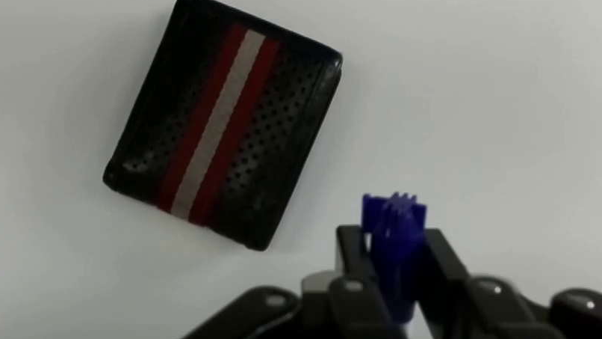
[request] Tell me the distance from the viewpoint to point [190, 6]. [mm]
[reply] Roughly 269 millimeters
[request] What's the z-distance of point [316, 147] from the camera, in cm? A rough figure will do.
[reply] Roughly 29 centimeters
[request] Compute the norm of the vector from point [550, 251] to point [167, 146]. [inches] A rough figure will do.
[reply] Roughly 8 inches
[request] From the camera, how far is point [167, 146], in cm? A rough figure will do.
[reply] Roughly 27 centimeters
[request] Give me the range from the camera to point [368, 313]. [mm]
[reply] Roughly 114 millimeters
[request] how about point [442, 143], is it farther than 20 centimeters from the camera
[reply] Yes
